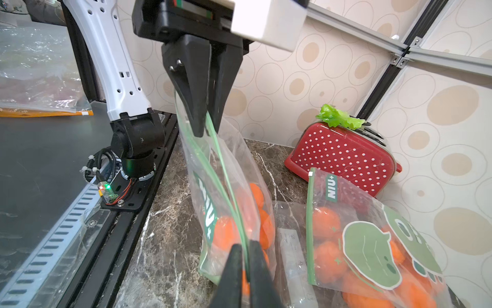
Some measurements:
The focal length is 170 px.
Query: Which of the image's two halves, right or left, should you print if you want the part of the bag @ (371, 259) in the print?
Result: Right.
Query: In photo terms, if a rope tied to the bag @ (371, 259) is pulled rightwards, does the bag @ (371, 259) move toward the centre or away from the centre?
Result: Away from the centre.
Query: If the photo were read like a map with north at the top, which of the orange @ (325, 217) or the green zip strip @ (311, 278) would be further south?
Result: The green zip strip.
